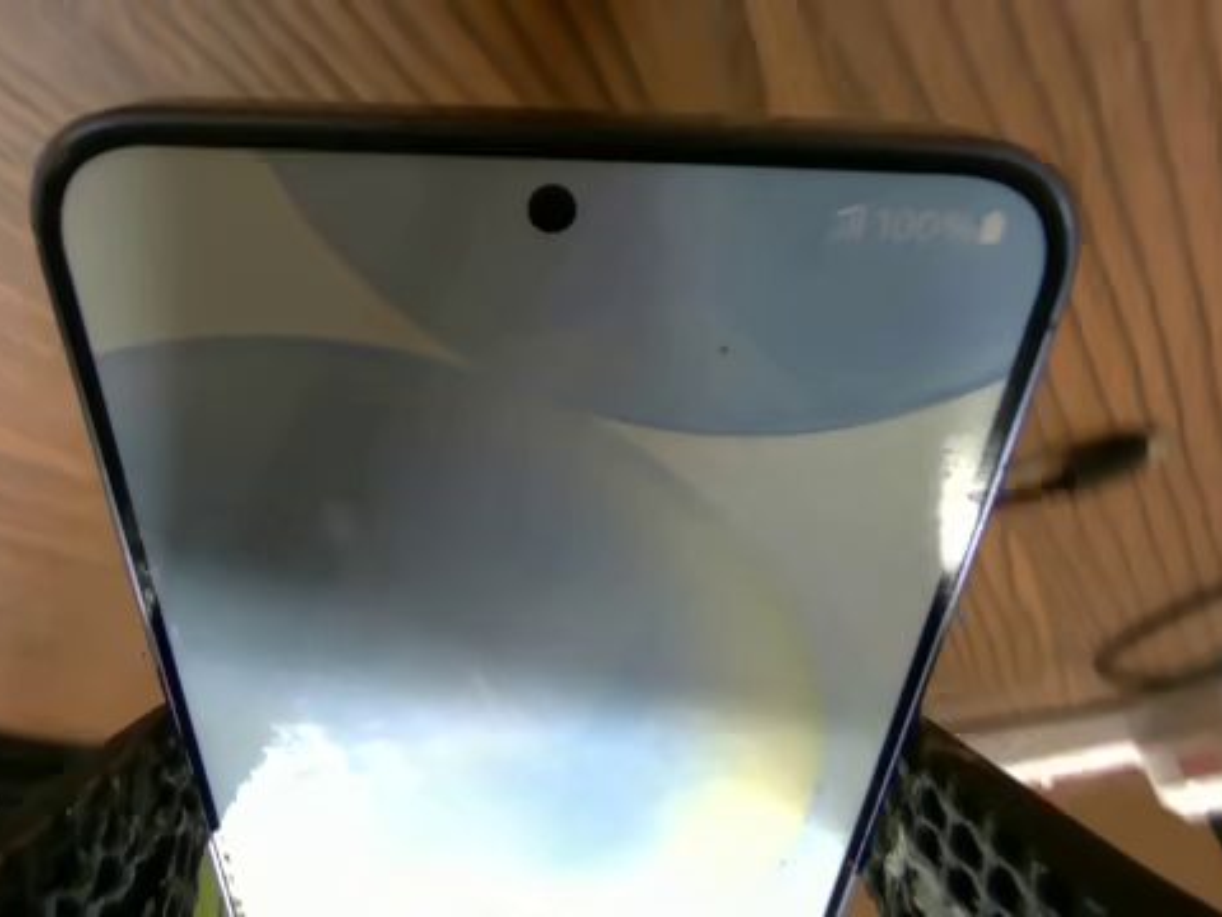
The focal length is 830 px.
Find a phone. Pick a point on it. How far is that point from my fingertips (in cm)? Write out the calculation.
Where the fingertips would meet: pixel (546, 753), depth ≈ 9.5 cm
Phone: pixel (556, 385), depth ≈ 6.5 cm
Forward = object depth − fingertip depth = 6.5 − 9.5 = -3.0 cm
Right of the fingertips ≈ 0.1 cm
Down from the fingertips ≈ -4.0 cm
Distance = √(forward² + right² + down²) = √((-3.0)² + 0.1² + (-4.0)²) = 5.0 cm
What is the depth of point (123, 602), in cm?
24.2
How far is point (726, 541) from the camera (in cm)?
7.2
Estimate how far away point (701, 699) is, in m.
0.081
